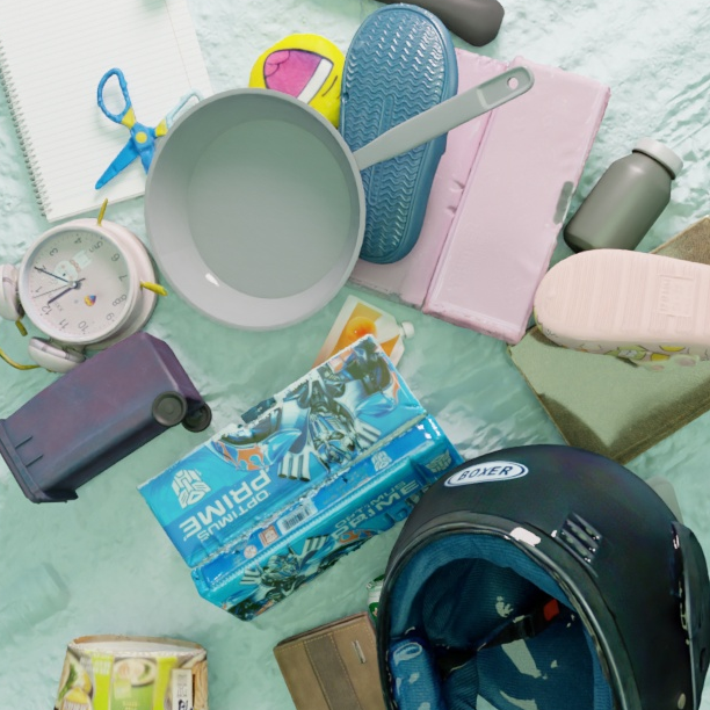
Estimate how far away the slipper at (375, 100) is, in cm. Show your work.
Edge pixels: (409, 5), (376, 264)
Physical span parallel to the image plane ~ 21.9 cm
Apparent span = sqrt((409 - 376)**2 + (264 - 5)**2) = 261 px
Focal length ~ 1060 px
Depth = focal length * physical span / apparent span = 1060 * 21.9 / 261 = 88.9 cm
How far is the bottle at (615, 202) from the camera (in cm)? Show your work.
Edge pixels: (659, 142), (577, 252)
Physical span parallel to the image plane ~ 11.7 cm
Apparent span = sqrt((659 - 577)**2 + (252 - 142)**2) = 137 px
Depth = focal length * physical span / apparent span = 1060 * 11.7 / 137 = 90.5 cm
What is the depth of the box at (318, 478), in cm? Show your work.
Edge pixels: (182, 558), (418, 399)
Physical span parallel to the image plane ~ 23.9 cm
Apparent span = sqrt((418 - 182)**2 + (558 - 399)**2) = 285 px
Depth = focal length * physical span / apparent span = 1060 * 23.9 / 285 = 88.9 cm
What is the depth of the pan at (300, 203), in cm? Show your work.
Edge pixels: (513, 68), (265, 330)
Physical span parallel to the image plane ~ 29.4 cm
Apparent span = sqrt((513 - 265)**2 + (330 - 68)**2) = 361 px
Depth = focal length * physical span / apparent span = 1060 * 29.4 / 361 = 86.3 cm
